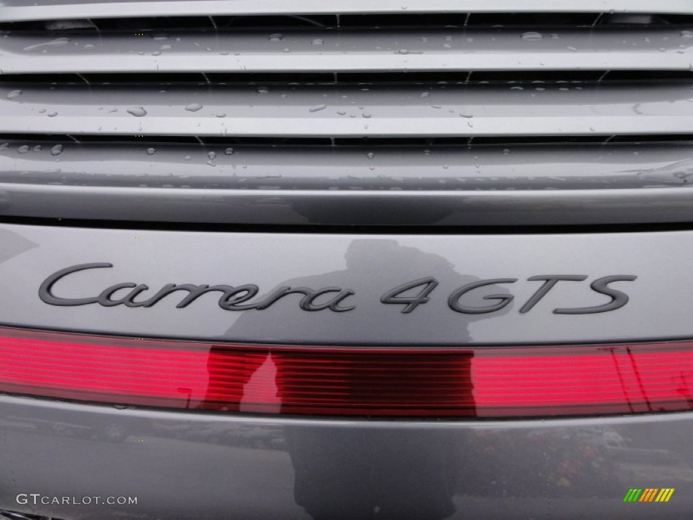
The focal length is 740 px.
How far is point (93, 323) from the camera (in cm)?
49.8
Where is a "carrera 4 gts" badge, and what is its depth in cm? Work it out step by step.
Pixel: (338, 296)
Edges: (38, 292), (625, 296)
Span in pixels = √((625 − 38)² + (296 − 292)²) = 587 px
Actual span ≈ 38.2 cm
Depth = focal length × actual span ÷ span in pixels = 740 × 38.2 ÷ 587 = 48.2 cm
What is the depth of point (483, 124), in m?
0.505
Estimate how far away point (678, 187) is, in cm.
50.0
